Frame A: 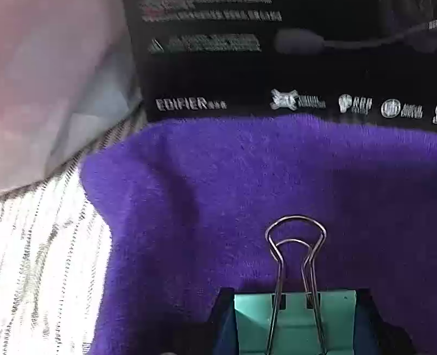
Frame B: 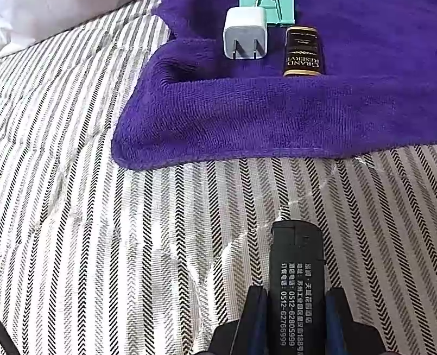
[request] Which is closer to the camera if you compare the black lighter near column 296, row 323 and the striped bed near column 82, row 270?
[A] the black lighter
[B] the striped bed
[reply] A
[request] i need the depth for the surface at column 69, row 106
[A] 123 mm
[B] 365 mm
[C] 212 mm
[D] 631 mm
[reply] C
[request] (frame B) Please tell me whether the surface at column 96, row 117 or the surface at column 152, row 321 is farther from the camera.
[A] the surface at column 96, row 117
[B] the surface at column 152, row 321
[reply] A
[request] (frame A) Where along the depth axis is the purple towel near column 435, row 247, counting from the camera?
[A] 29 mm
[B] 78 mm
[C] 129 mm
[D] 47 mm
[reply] C
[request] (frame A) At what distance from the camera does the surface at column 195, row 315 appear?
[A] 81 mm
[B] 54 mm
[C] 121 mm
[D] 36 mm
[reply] C
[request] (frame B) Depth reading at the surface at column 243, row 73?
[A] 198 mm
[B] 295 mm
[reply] A
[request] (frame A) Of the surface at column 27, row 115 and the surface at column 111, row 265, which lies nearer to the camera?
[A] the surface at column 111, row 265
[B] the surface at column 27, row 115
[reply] A
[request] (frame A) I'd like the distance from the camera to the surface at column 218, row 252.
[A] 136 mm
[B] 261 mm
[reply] A
